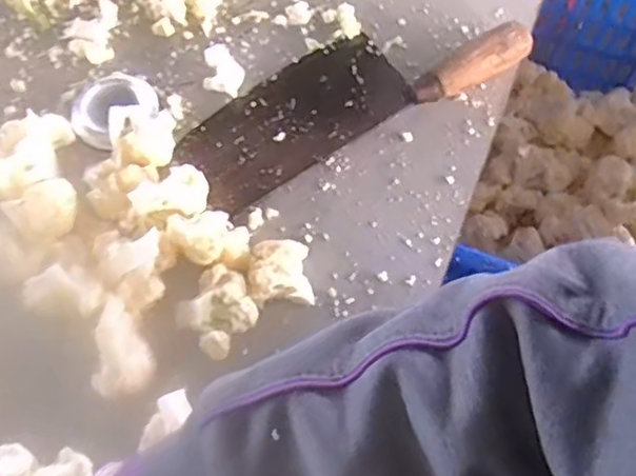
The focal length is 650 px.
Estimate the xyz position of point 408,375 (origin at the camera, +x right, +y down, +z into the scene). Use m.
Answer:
(0.032, 0.049, 0.231)

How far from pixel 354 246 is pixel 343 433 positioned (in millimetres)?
219

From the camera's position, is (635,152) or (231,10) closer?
(231,10)

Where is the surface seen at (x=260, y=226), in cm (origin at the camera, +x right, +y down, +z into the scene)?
(-3.9, -0.8, 44.7)

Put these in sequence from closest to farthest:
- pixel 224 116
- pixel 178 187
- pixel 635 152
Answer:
pixel 178 187 < pixel 224 116 < pixel 635 152

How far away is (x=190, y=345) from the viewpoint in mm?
396

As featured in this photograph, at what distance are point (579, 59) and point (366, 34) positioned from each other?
300 millimetres

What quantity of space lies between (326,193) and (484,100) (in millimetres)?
141

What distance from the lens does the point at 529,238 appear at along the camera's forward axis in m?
0.588

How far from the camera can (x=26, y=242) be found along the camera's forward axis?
0.428 m

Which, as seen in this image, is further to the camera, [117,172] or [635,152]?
[635,152]

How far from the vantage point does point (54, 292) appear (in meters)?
0.397

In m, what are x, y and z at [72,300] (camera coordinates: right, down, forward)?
(-0.150, 0.038, 0.397)

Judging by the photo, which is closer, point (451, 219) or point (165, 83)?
point (451, 219)

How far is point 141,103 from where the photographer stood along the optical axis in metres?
0.479

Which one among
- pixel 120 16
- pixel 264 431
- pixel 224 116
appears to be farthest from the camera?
pixel 120 16

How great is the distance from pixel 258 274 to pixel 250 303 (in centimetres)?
1.9

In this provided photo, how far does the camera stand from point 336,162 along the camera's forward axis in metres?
0.468

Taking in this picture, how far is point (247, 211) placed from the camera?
1.484 feet

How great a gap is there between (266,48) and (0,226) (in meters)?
0.236

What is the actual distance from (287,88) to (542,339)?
0.321 metres

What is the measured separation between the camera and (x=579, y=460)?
209 mm

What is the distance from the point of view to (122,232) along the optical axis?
433mm
